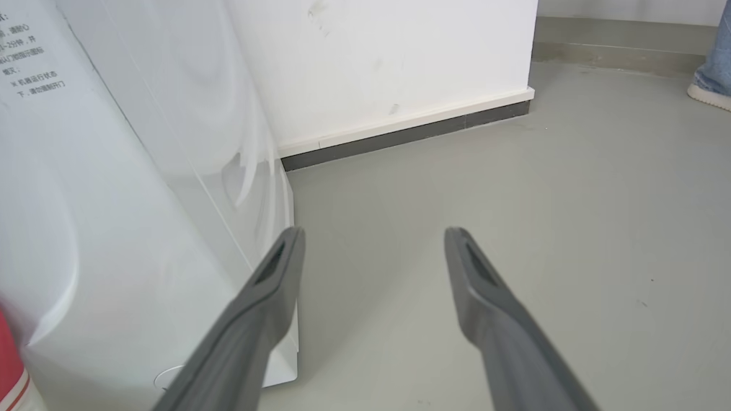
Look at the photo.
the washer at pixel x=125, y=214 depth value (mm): 279
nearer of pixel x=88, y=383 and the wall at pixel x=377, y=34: pixel x=88, y=383
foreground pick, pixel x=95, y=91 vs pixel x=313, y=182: pixel x=95, y=91
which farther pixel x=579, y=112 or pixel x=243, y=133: pixel x=579, y=112
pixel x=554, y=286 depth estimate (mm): 587
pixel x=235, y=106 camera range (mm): 541
